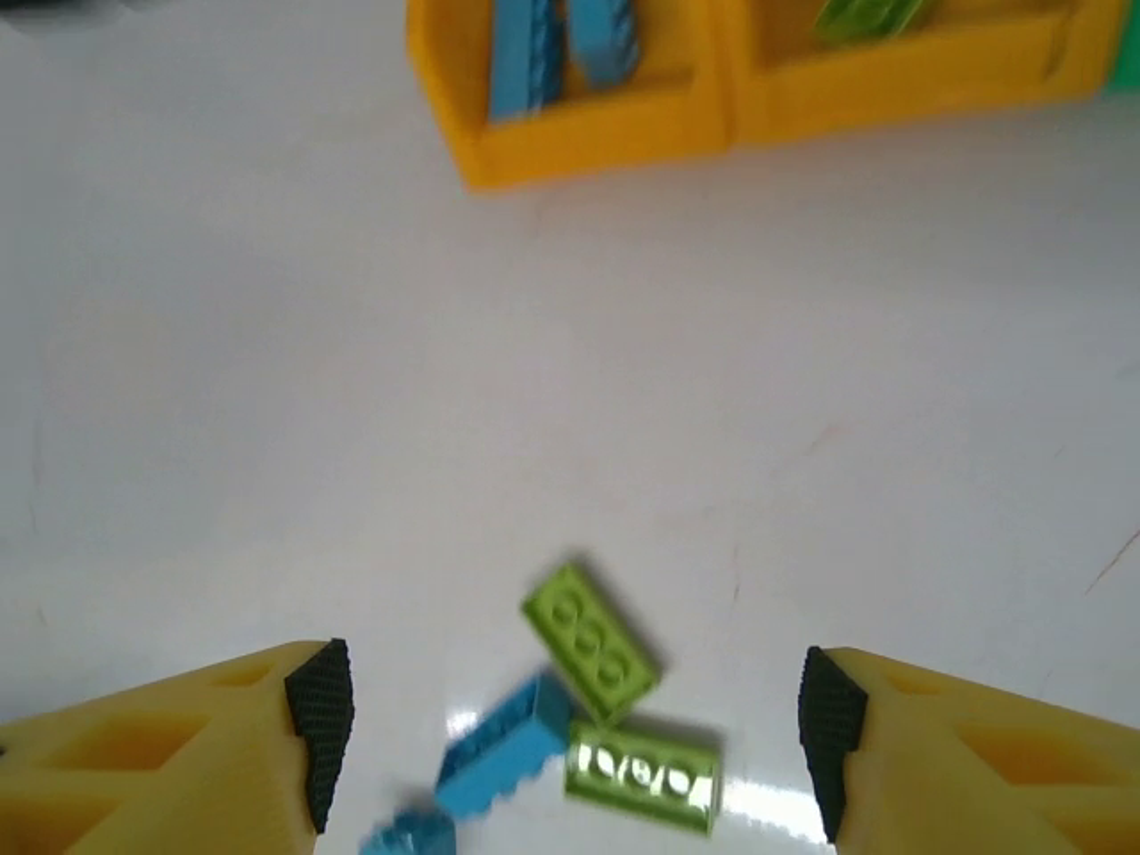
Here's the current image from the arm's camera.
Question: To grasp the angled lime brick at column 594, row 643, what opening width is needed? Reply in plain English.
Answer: To fit around the angled lime brick at column 594, row 643, the fingers should spread 4cm.

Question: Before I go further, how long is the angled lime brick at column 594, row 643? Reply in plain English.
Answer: End to end, the angled lime brick at column 594, row 643 spans about 6cm.

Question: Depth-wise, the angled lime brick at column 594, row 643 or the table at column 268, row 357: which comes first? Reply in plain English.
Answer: When the angled lime brick at column 594, row 643 and the table are compared by distance to the camera, the closer is the angled lime brick.

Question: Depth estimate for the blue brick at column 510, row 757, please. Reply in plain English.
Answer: The z-distance from the camera to the blue brick at column 510, row 757 is 29cm.

